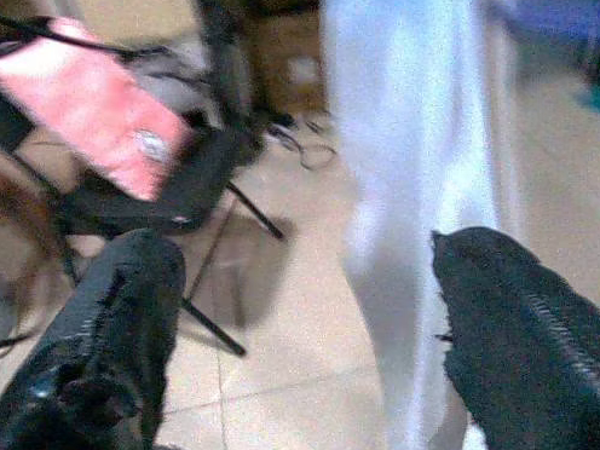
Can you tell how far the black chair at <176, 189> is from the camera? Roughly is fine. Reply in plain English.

The photo places the black chair at <176, 189> at a depth of 38 in.

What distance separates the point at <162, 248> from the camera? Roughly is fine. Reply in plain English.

The distance between the lens and the point at <162, 248> is 4 in.

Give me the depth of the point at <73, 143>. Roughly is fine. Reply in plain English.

The point at <73, 143> lies at roughly 36 in from the camera.

